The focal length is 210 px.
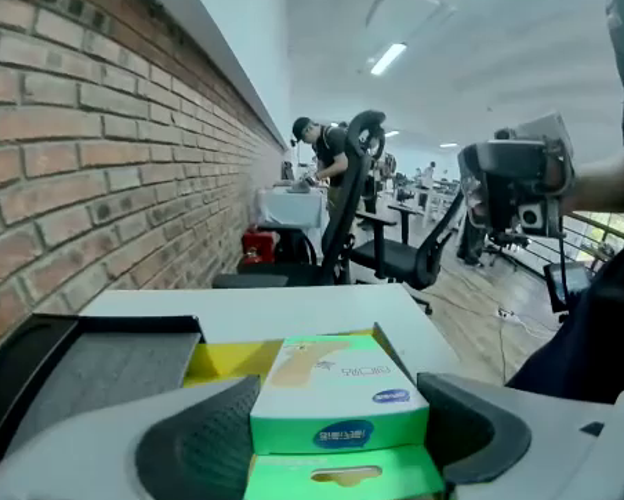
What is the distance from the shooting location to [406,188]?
4.503 metres

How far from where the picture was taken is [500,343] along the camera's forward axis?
114.0 cm

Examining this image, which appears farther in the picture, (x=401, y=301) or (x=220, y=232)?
(x=220, y=232)

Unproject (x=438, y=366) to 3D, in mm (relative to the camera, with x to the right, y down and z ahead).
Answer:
(145, 135, 192)

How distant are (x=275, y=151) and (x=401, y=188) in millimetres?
2935

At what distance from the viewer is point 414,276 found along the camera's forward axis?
3.953 feet

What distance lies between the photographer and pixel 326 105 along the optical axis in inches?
158.03

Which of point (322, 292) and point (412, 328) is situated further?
point (322, 292)

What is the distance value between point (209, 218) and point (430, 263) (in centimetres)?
130.5

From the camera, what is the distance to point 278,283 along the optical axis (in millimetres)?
636

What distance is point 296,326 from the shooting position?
269 millimetres

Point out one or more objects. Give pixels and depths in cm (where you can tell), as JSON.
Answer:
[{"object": "open box", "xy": [220, 362], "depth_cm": 18.3}, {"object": "bandage box", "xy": [336, 397]}]

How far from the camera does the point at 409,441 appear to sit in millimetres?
57

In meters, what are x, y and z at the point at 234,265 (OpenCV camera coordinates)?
(-0.473, 0.090, 1.239)

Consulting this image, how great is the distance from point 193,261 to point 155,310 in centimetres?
51.0

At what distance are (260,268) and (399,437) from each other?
1.160 metres

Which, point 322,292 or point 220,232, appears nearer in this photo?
point 322,292

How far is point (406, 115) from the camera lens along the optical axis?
4113 mm
